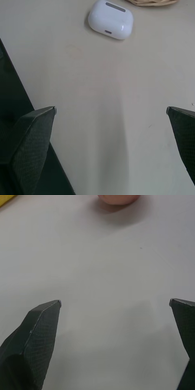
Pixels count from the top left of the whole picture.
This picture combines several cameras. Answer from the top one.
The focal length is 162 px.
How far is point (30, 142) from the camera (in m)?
0.06
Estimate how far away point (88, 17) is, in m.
0.20
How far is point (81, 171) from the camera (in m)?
0.13
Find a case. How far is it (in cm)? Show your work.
Position in the image: (110, 18)
Endpoints: (89, 11), (132, 28)
Size in the image = sqrt((132 - 89)^2 + (28 - 11)^2) = 46 px
True size: about 5.8 cm
Depth = focal length * true size / size in the image = 162 * 5.8 / 46 = 20.4 cm
